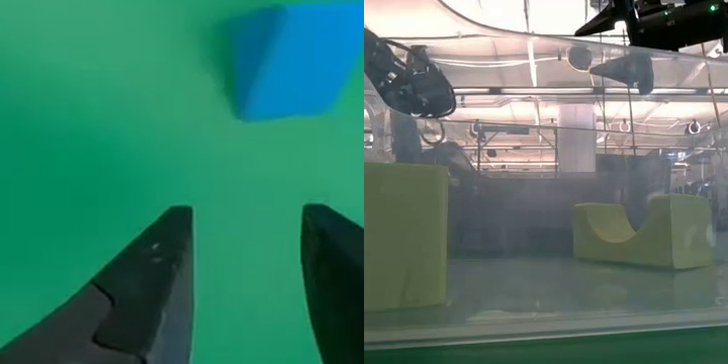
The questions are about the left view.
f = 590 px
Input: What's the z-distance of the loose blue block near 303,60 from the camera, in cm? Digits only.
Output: 15.6
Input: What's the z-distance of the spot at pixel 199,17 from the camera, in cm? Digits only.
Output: 15.3
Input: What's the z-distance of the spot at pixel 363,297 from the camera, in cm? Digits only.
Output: 7.5
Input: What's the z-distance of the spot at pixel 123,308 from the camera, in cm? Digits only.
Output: 6.7
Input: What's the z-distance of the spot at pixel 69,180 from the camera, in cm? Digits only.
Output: 14.7
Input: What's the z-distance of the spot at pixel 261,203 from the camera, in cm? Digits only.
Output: 16.9
